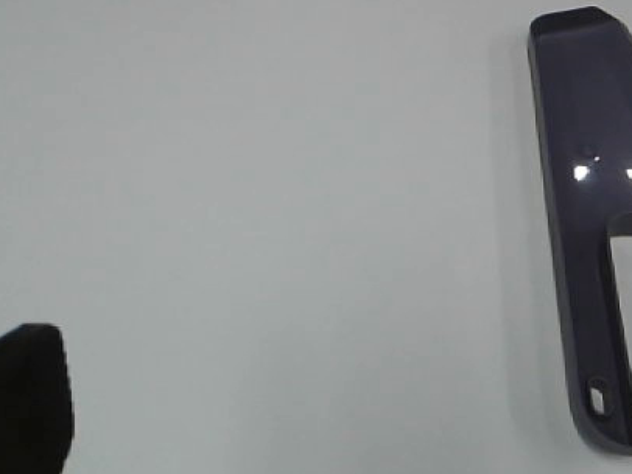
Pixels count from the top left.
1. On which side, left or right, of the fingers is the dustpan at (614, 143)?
right
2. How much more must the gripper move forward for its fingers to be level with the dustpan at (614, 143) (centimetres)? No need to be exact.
37
